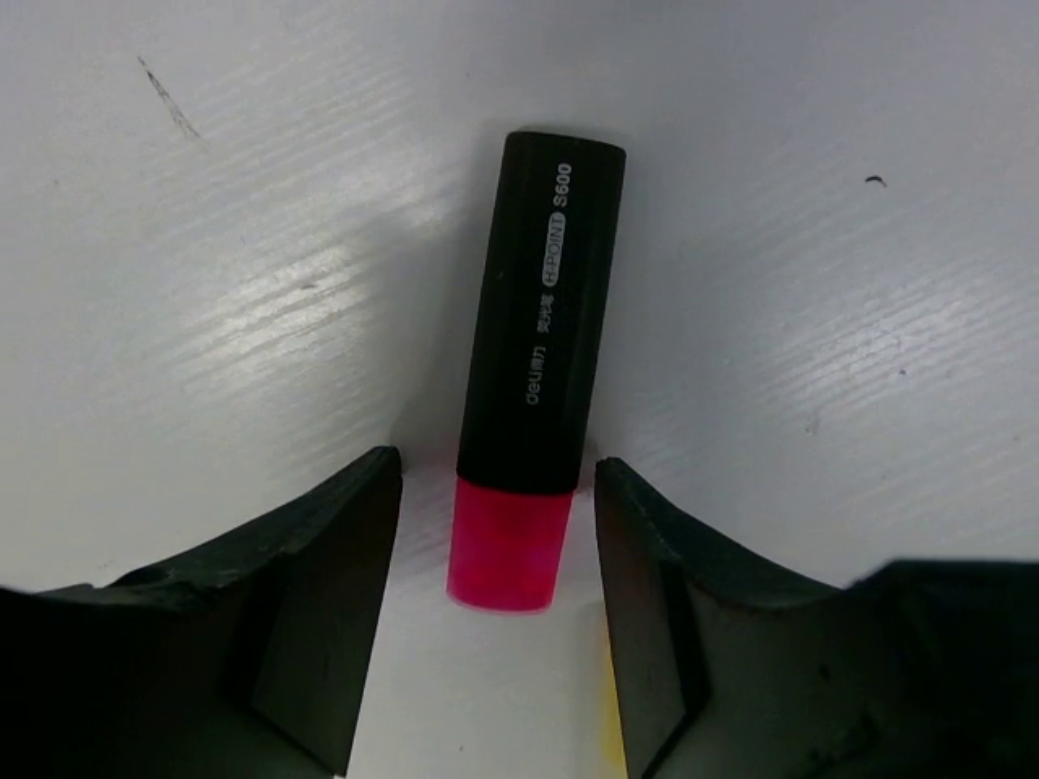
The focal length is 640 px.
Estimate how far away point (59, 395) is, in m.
0.145
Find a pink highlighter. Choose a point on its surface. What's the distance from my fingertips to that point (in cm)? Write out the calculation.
Where the fingertips would meet: at (493, 466), depth ≈ 14.9 cm
Pink highlighter: at (554, 228), depth ≈ 12.4 cm
Forward = object depth - fingertip depth = 12.4 - 14.9 = -2.5 cm
Right of the fingertips ≈ 1.3 cm
Down from the fingertips ≈ -4.9 cm
Distance = sqrt(forward^2 + right^2 + down^2) = sqrt((-2.5)^2 + 1.3^2 + (-4.9)^2) = 5.7 cm
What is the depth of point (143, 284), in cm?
13.7
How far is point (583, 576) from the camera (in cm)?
16.5
